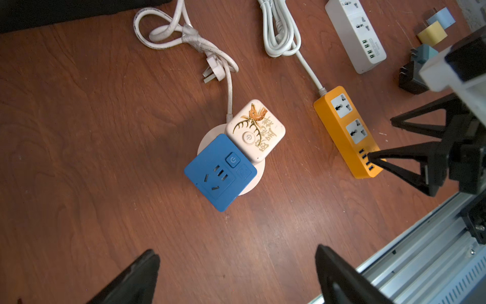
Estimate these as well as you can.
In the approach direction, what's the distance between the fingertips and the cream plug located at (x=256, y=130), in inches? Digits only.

4.9

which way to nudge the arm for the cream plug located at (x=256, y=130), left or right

right

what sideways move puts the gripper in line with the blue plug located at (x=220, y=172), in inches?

0.8 to the left

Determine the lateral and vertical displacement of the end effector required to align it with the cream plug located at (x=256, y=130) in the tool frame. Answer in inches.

0.7 to the right, then 0.9 up

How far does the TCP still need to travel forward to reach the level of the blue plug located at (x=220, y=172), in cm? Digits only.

9.5

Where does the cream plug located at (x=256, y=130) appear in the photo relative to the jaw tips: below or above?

above

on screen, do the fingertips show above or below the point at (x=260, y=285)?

above

